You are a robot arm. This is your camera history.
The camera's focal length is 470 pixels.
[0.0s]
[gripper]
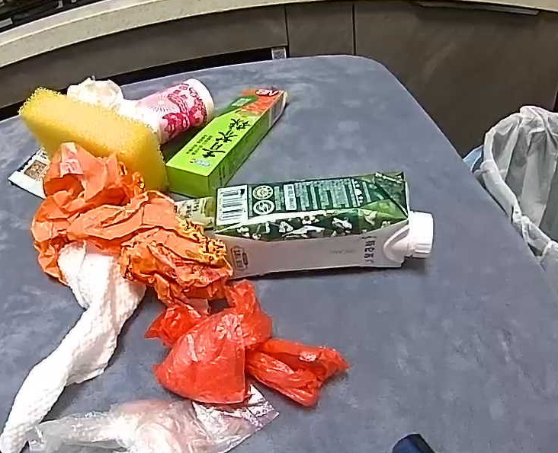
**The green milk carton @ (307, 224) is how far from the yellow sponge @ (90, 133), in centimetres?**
Just about 17 centimeters.

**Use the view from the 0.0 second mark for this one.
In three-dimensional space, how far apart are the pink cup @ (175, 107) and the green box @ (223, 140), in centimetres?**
Somewhere around 6 centimeters.

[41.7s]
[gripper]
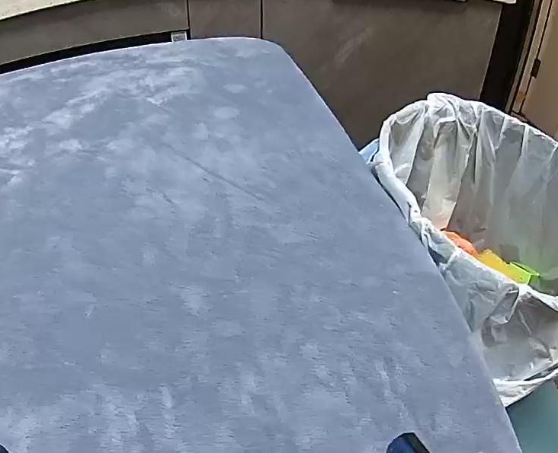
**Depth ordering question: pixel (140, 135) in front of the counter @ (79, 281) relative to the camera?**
No

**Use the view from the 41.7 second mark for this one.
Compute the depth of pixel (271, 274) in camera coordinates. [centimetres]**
I'd say 26 centimeters.

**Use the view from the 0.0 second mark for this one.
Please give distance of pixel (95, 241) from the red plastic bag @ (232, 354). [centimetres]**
Estimated: 11 centimeters.

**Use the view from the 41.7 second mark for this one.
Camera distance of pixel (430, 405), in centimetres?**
The camera is 21 centimeters from pixel (430, 405).

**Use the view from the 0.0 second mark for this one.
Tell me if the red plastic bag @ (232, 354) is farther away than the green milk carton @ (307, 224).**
No

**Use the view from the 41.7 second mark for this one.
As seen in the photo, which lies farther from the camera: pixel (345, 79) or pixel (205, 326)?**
Pixel (345, 79) is more distant.

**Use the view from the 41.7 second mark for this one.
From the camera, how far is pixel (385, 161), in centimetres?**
33 centimeters from the camera.

